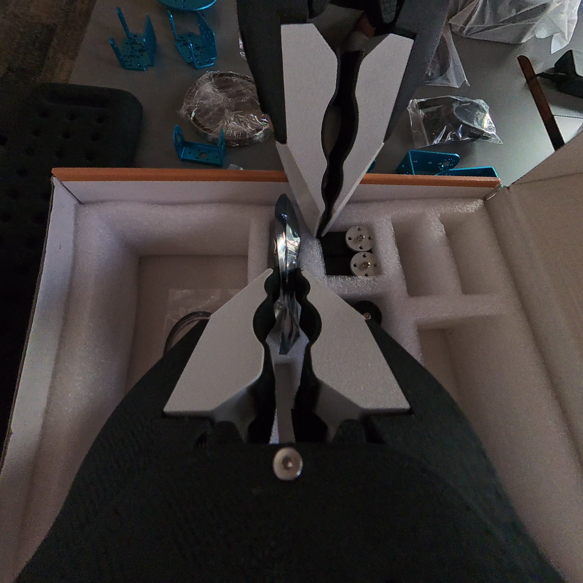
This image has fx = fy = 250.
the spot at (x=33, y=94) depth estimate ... 227 mm
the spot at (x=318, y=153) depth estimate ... 129 mm
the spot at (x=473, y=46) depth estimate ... 364 mm
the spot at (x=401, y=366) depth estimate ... 76 mm
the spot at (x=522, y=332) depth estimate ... 155 mm
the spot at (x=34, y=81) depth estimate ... 1125 mm
